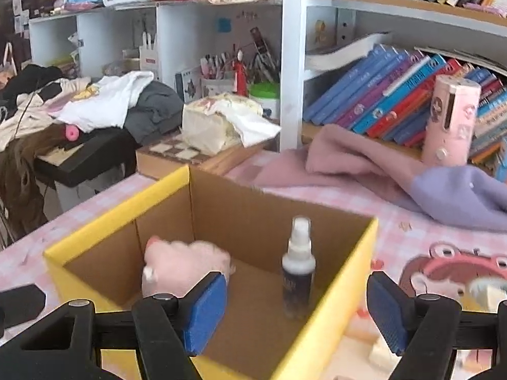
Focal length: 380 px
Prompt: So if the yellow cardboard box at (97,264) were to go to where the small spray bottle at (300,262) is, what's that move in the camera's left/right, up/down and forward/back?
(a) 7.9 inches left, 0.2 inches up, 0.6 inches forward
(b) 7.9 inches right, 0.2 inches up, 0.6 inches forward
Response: (b) 7.9 inches right, 0.2 inches up, 0.6 inches forward

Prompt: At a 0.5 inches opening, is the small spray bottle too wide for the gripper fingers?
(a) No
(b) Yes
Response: (b) Yes

